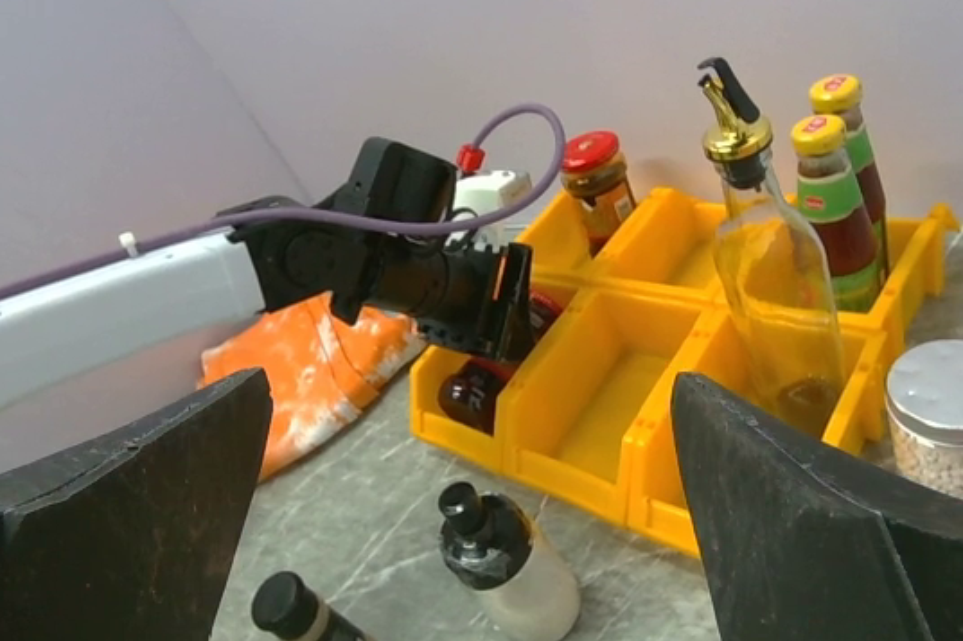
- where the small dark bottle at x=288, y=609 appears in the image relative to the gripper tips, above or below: below
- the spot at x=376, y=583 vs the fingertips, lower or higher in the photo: lower
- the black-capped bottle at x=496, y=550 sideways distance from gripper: 0.8 cm right
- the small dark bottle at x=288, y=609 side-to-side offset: 13.2 cm left
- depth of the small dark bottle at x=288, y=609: 47.2 cm
